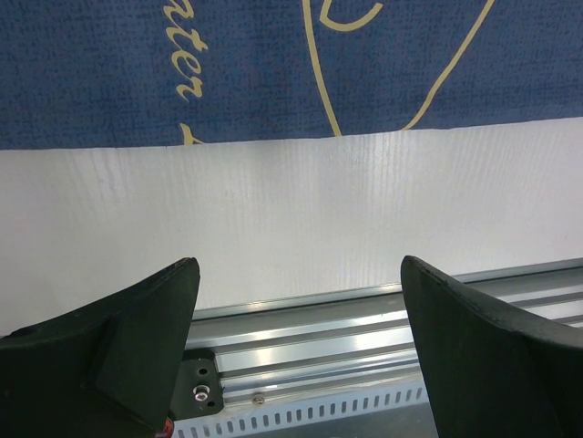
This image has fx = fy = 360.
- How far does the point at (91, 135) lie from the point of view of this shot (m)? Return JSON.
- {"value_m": 0.187}
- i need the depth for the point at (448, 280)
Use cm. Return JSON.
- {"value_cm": 11.0}
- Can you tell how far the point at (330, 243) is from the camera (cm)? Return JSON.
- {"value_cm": 25.4}
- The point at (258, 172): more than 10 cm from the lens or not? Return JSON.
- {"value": true}
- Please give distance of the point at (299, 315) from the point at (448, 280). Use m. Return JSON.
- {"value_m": 0.189}
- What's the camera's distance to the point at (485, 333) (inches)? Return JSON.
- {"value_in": 3.2}
